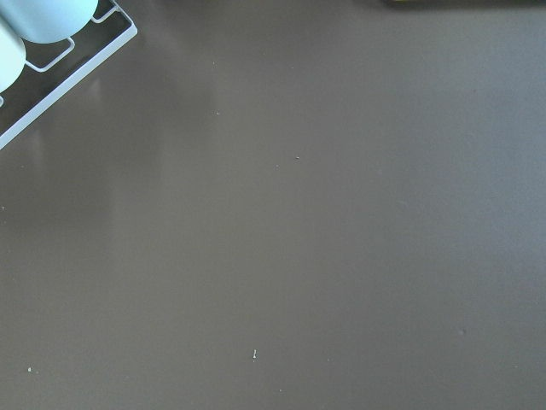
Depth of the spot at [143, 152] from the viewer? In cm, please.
roughly 38.9cm
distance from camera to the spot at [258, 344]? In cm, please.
roughly 37.7cm
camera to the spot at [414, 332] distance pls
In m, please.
roughly 0.384m
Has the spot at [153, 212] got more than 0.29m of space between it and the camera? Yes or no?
yes
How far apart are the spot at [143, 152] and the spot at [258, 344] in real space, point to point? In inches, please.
roughly 8.5in
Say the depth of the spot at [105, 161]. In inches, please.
roughly 15.2in
